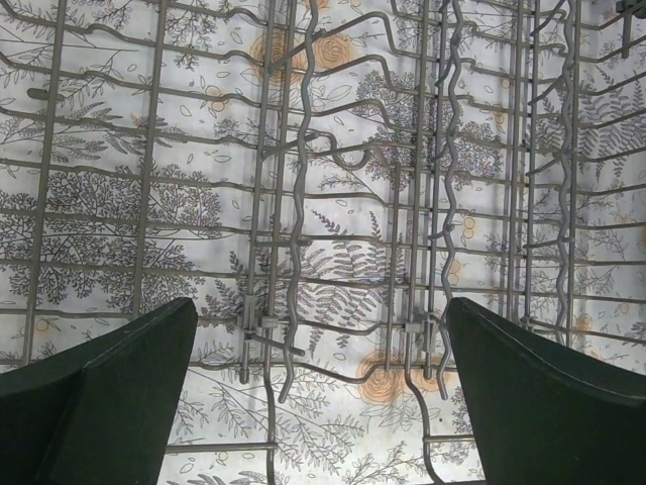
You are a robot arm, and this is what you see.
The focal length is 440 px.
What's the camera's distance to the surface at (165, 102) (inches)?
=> Looks like 11.2 in.
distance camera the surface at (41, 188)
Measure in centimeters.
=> The camera is 26.4 cm from the surface at (41, 188).
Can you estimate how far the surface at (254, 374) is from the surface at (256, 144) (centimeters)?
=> It comes to 15.5 cm.
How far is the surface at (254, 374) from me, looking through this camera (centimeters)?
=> Close to 29.2 cm.
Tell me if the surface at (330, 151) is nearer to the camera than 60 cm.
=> yes
